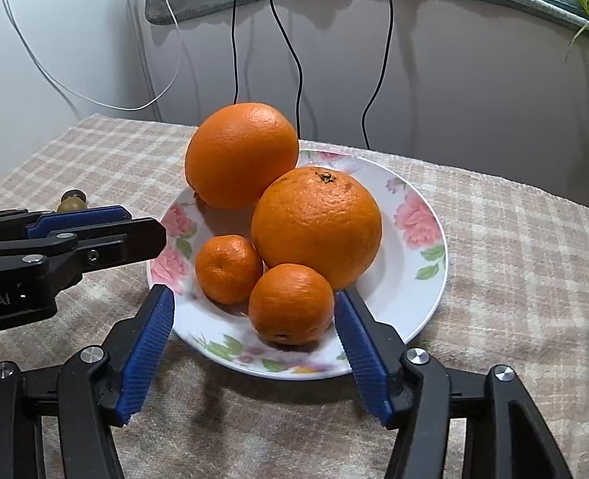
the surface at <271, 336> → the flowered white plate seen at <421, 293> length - 81 mm
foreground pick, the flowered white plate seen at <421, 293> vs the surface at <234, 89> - The flowered white plate seen at <421, 293>
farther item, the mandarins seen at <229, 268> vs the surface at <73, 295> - The surface at <73, 295>
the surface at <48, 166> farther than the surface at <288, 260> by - 158 mm
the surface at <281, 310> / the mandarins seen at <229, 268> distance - 42 mm
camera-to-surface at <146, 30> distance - 457 mm
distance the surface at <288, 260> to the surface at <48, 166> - 366 mm
